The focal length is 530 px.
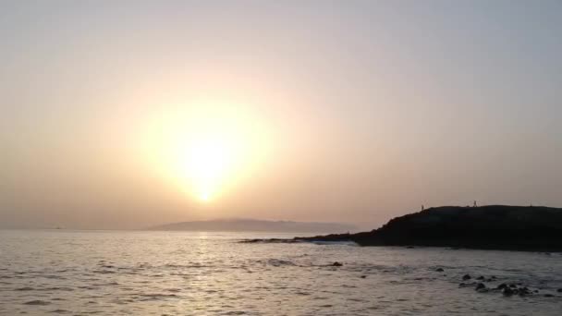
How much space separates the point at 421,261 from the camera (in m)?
62.3

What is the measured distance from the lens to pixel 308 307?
96.4 ft

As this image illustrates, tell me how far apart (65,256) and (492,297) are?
57279 mm

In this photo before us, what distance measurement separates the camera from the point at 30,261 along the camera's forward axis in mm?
61625

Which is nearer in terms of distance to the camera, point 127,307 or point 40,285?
point 127,307

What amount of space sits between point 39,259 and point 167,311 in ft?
146

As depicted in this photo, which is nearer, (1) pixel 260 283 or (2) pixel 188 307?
(2) pixel 188 307

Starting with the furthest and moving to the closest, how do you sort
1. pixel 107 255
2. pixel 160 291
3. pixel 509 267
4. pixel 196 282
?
1. pixel 107 255
2. pixel 509 267
3. pixel 196 282
4. pixel 160 291

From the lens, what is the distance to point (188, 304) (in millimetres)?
30141

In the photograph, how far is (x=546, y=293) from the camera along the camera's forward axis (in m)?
35.0

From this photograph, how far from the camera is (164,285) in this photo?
39125 mm

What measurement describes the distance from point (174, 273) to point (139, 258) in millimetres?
25319

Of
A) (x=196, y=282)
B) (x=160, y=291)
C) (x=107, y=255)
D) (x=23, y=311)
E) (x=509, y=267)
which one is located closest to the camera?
(x=23, y=311)

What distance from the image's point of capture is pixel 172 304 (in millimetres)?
30047

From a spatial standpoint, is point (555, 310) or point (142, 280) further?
point (142, 280)

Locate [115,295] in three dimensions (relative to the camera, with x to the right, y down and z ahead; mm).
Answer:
(-10266, 8493, 33094)

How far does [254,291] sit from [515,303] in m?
16.3

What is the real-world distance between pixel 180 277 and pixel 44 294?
1439 centimetres

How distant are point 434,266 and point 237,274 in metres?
21.4

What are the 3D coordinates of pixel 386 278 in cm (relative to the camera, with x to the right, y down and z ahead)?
(887, 1011, 4481)

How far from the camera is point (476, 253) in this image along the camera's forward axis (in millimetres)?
79000

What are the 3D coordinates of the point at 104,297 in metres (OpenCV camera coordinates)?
(-10.63, 8.40, 32.28)

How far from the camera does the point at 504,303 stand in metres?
30.8
